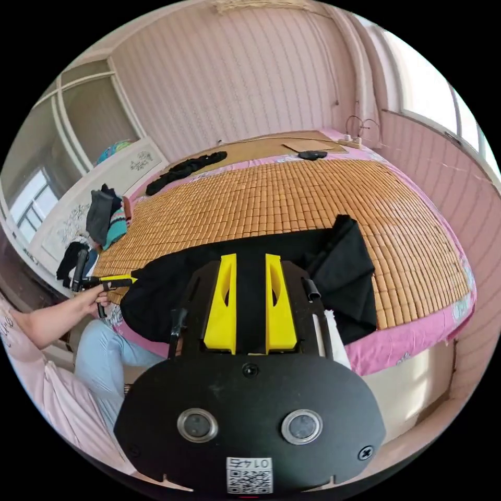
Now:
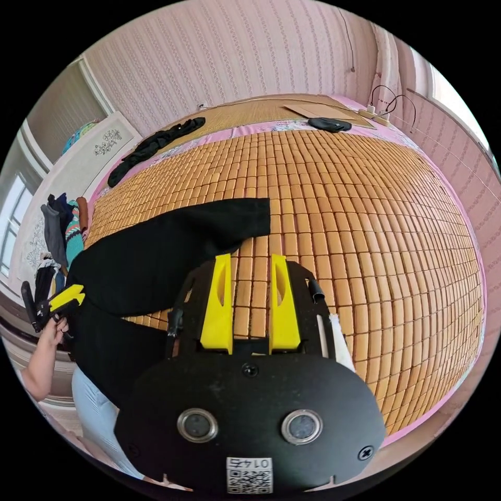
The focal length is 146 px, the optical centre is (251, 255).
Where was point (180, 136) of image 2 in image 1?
[210, 164]
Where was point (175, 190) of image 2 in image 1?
[216, 194]
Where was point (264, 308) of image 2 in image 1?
[272, 232]
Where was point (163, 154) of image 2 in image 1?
[198, 175]
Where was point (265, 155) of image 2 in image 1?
[271, 176]
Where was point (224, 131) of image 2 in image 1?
[243, 162]
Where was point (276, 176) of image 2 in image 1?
[277, 186]
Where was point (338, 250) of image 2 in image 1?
[307, 211]
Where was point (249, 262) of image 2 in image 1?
[264, 218]
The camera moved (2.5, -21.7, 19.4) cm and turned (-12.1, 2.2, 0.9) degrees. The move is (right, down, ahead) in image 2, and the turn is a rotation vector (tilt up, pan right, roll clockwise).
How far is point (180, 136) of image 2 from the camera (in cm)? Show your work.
Same point in image 1: (210, 164)
Lens distortion: too large to triangulate
Depth by eye ≈ 60.4 cm
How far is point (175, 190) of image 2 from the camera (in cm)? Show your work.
Same point in image 1: (216, 194)
Lens distortion: too large to triangulate
Depth by eye ≈ 34.9 cm
